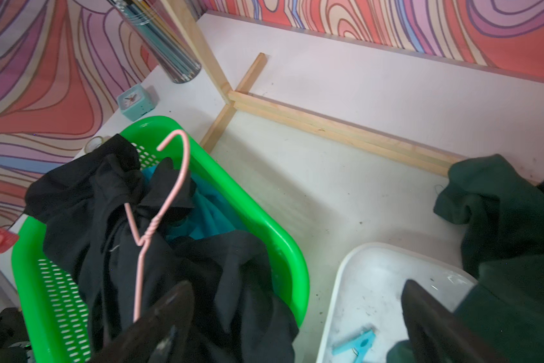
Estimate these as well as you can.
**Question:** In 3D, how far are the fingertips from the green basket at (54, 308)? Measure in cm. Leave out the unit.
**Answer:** 36.0

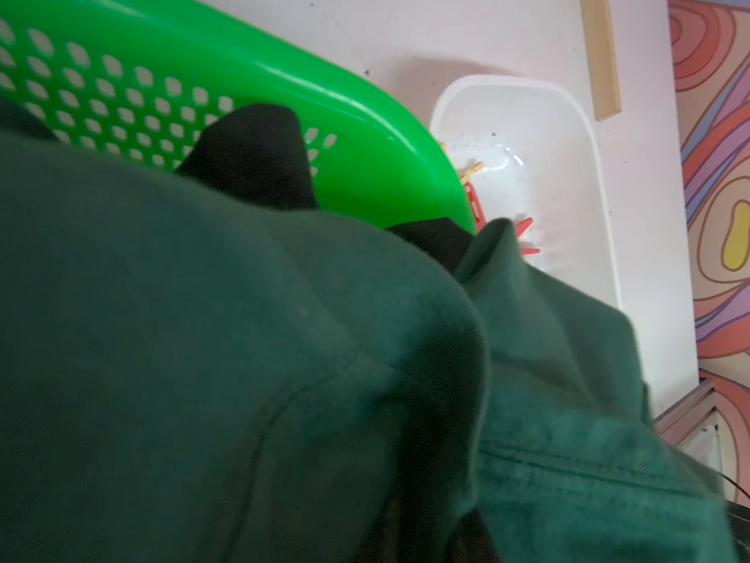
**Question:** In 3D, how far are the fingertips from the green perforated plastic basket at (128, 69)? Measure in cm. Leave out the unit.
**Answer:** 14.0

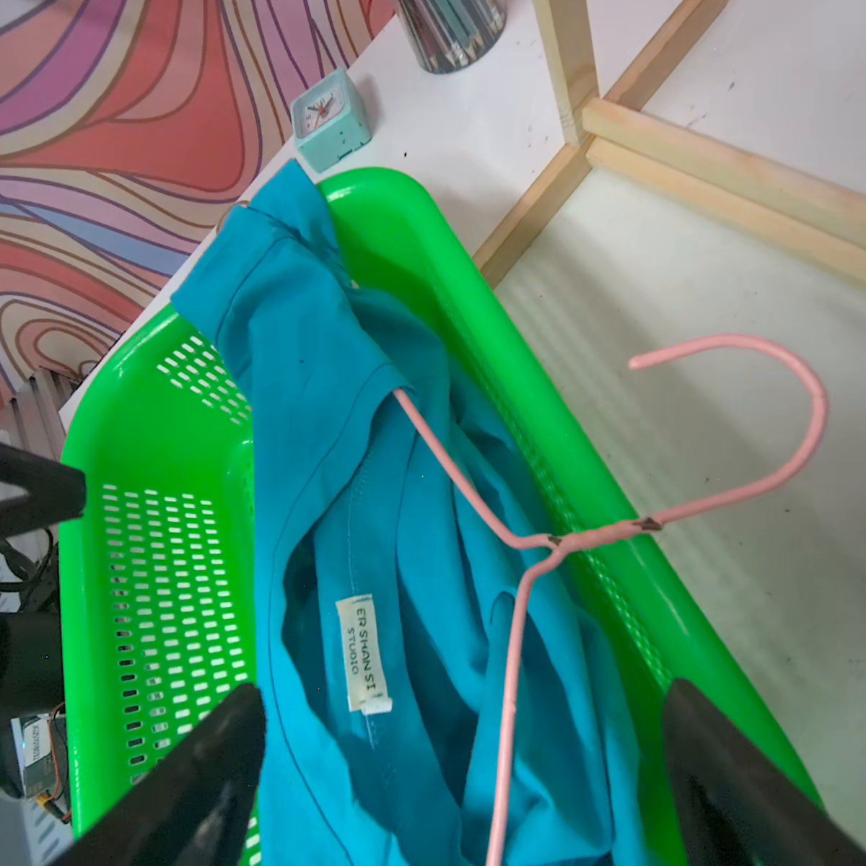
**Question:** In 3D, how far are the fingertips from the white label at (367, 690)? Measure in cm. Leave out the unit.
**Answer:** 11.3

